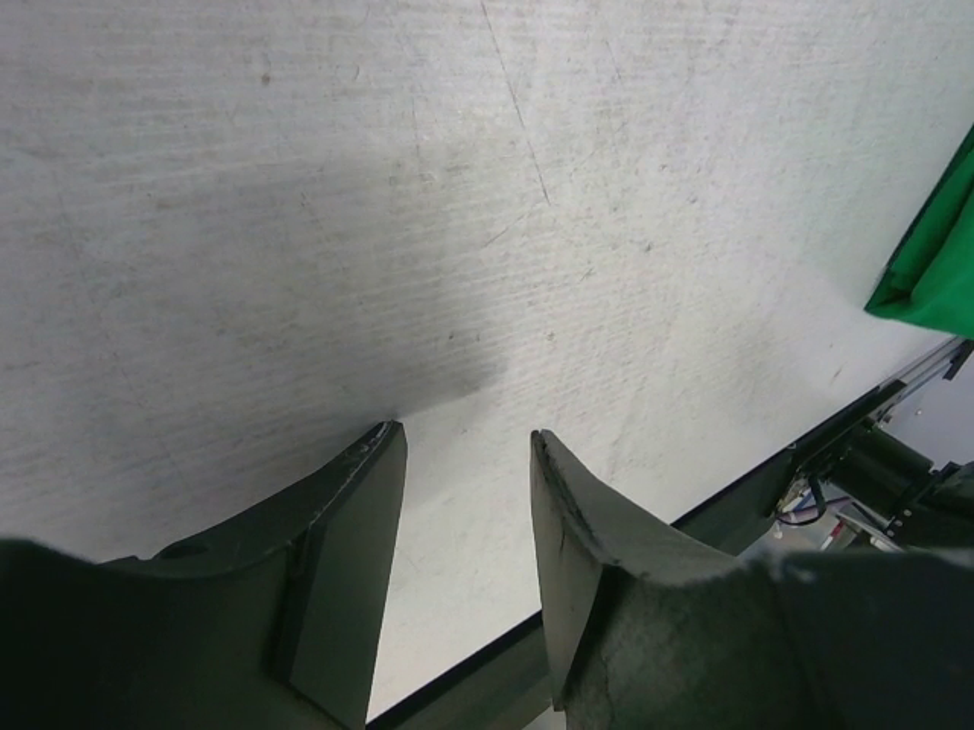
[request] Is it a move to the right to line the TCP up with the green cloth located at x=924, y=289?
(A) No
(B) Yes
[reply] (B) Yes
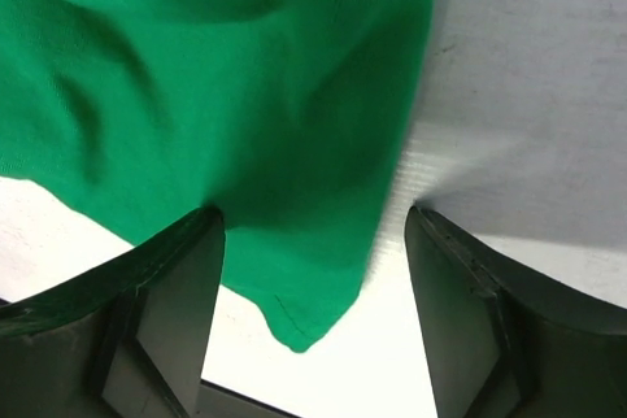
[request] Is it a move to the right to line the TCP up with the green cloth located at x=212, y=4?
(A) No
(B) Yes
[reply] (A) No
